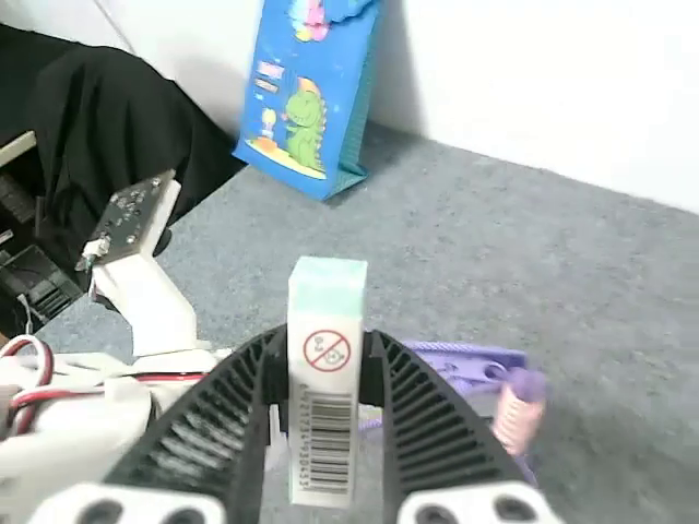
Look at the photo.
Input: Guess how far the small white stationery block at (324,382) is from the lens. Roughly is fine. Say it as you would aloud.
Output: one hundred twenty-two millimetres
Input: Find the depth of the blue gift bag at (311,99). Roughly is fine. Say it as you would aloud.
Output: six hundred nineteen millimetres
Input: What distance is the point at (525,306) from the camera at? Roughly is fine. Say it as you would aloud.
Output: four hundred fifty-one millimetres
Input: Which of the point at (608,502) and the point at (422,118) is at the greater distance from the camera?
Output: the point at (422,118)
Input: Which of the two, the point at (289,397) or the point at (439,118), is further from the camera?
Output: the point at (439,118)
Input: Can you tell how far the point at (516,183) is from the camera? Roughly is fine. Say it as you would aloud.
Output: five hundred sixty-nine millimetres
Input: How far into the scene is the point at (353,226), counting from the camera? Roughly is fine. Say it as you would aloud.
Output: five hundred ninety-eight millimetres
